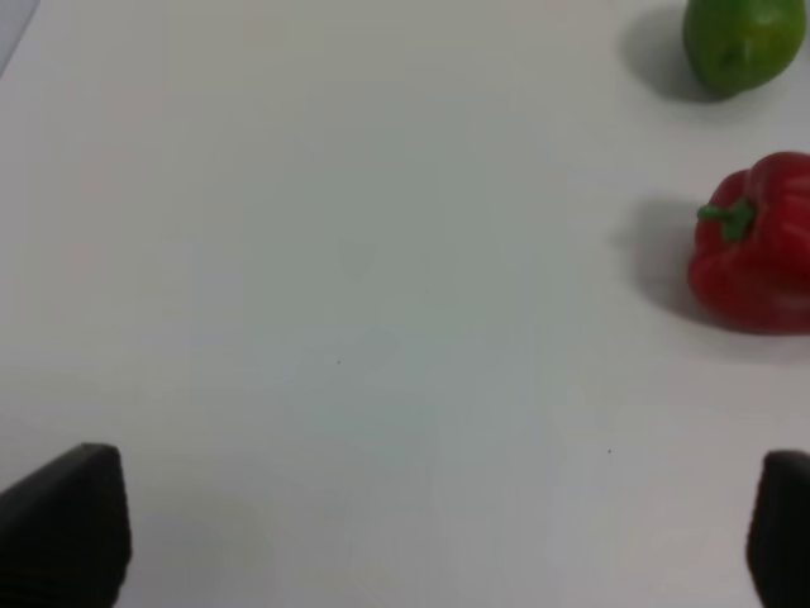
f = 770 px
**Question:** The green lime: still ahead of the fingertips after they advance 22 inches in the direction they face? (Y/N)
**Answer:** N

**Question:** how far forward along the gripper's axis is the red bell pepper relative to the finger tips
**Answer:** About 9.7 inches

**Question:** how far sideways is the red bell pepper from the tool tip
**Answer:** 6.3 inches to the right

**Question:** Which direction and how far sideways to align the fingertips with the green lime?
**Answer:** 6.9 inches to the right

